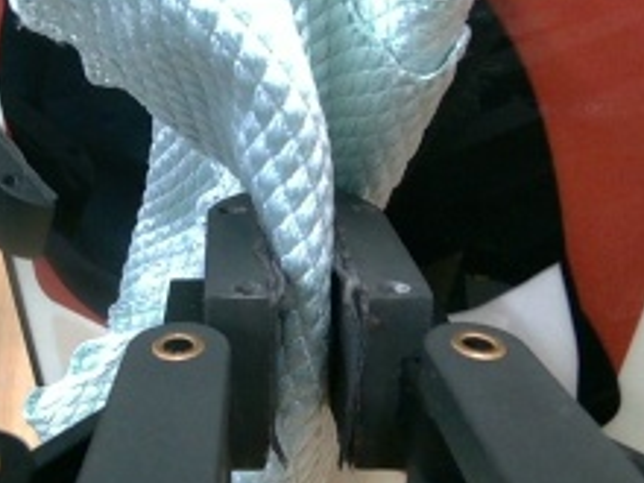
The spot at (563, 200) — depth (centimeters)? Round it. About 9 cm
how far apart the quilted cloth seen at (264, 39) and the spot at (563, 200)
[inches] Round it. About 2 in
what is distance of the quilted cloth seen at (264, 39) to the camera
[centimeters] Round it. About 8 cm
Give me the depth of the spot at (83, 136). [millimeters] About 134 mm
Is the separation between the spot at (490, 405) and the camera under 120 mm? Yes
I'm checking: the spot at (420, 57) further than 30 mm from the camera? Yes
